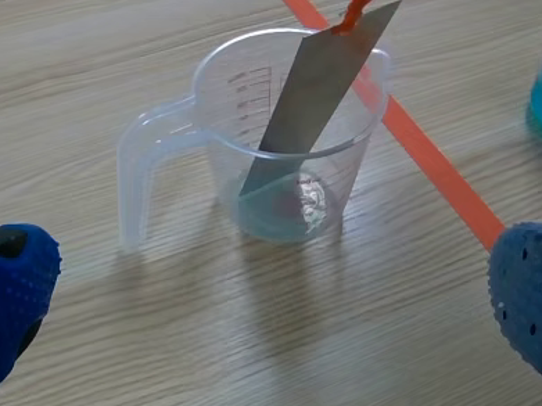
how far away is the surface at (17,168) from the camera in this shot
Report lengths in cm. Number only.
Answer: 33.3
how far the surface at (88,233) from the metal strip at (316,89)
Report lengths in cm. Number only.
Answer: 15.4
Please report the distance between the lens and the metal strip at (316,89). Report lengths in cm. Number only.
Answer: 25.0
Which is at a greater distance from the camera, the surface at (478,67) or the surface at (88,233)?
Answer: surface at (478,67)
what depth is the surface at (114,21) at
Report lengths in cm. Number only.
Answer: 42.5
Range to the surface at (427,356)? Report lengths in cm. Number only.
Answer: 27.5
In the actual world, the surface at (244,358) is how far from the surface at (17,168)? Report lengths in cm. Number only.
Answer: 18.8
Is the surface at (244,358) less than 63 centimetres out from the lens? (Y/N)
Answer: Y
